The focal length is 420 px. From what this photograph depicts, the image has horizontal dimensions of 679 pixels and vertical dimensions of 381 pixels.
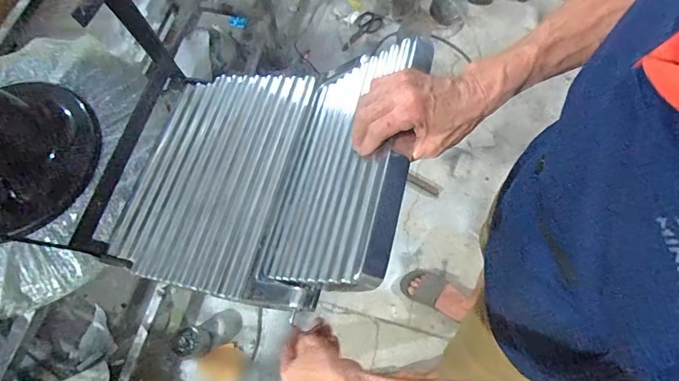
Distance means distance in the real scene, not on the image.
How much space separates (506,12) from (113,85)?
1.578 meters

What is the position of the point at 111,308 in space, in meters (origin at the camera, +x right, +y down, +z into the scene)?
(-0.758, 0.392, 1.412)

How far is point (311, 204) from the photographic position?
0.544 meters

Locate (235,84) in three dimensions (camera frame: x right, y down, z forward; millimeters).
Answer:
(-185, -190, 757)

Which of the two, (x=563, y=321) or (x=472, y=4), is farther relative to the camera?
(x=472, y=4)

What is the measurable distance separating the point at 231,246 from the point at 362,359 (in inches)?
32.85

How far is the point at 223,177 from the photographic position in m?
0.676

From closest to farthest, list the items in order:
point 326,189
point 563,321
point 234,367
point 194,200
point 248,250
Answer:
1. point 563,321
2. point 326,189
3. point 248,250
4. point 194,200
5. point 234,367

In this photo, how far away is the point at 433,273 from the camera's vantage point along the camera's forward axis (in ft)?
4.637

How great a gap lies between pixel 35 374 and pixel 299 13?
1.598 m

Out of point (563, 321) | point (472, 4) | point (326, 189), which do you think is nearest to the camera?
point (563, 321)

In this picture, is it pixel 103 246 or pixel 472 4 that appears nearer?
pixel 103 246

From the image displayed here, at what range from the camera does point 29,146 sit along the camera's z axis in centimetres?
84.6

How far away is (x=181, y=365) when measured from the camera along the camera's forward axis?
129.4 centimetres

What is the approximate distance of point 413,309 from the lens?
1.378m

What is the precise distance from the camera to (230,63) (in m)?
1.867

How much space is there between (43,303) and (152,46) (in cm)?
53.6

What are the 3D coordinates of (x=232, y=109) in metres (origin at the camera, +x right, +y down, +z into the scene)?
(-0.186, -0.141, 0.736)

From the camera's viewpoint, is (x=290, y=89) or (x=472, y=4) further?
(x=472, y=4)

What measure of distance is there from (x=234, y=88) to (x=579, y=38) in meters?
0.546

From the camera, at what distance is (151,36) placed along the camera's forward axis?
2.322 ft

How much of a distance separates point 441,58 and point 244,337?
4.345 ft

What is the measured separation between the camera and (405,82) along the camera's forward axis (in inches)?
17.03
